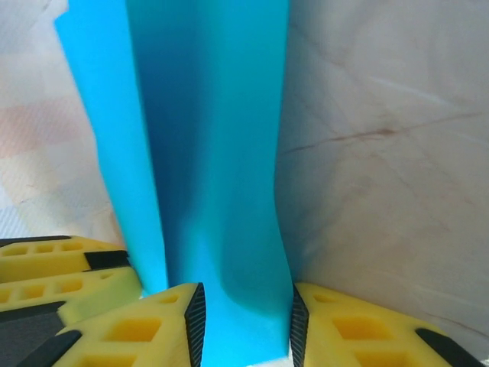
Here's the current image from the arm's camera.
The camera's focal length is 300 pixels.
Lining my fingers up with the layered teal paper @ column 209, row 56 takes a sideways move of 1 centimeter to the left.
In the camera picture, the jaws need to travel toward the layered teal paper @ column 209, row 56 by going up.
